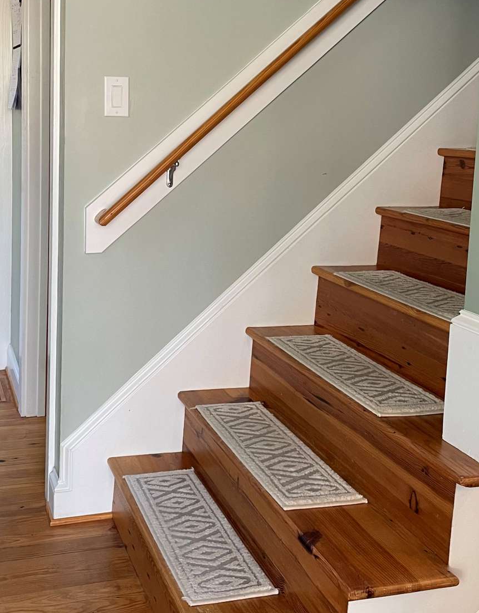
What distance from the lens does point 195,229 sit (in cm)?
246

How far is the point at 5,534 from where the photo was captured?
7.87 feet

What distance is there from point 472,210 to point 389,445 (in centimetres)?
59

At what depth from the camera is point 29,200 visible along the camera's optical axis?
10.3 feet

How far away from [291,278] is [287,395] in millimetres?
451

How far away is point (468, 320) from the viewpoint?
1.67 meters

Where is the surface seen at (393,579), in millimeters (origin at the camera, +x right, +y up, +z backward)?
(303, -538, -1616)

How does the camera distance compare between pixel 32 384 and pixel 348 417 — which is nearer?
pixel 348 417

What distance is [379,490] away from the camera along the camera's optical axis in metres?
1.91

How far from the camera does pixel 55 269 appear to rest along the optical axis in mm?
2393

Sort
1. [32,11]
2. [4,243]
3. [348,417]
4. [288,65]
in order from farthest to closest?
1. [4,243]
2. [32,11]
3. [288,65]
4. [348,417]

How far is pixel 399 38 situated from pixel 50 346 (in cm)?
154

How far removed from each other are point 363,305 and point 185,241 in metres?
0.58

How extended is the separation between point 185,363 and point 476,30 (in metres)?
1.51

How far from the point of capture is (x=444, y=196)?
8.93 feet

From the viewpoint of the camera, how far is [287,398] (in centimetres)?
234

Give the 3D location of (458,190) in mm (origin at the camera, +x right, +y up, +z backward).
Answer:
(733, 393, -2641)

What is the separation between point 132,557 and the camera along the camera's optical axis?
2.28 meters

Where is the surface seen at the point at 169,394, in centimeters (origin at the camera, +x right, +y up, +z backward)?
(-23, -28, -256)

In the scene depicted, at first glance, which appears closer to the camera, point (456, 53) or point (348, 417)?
point (348, 417)

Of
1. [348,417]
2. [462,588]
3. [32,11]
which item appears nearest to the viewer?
[462,588]

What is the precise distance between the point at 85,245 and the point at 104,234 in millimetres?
68

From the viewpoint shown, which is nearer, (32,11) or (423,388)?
(423,388)
